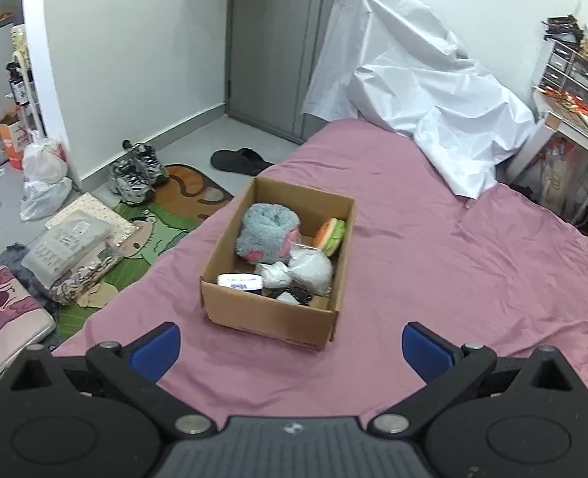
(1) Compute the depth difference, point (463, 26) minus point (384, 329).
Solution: ~48.1 centimetres
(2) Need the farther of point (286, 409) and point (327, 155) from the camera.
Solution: point (327, 155)
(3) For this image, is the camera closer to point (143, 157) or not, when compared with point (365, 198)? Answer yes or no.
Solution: no
